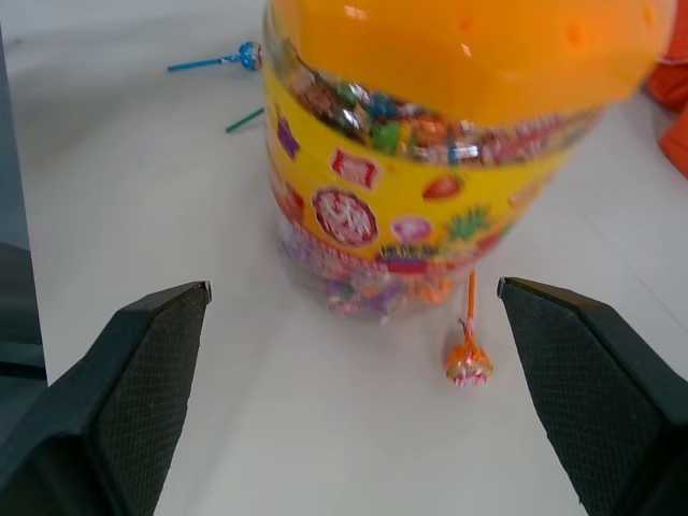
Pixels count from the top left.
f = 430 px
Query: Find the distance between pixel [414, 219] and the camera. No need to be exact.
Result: About 17 centimeters.
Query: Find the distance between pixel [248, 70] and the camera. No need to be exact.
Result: About 38 centimeters.
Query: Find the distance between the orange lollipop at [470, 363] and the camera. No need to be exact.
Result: About 25 centimeters.
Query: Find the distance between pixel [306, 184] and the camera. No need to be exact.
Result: About 18 centimeters.
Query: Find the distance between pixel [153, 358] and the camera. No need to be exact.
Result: About 7 centimeters.
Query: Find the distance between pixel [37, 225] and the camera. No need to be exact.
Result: About 28 centimeters.
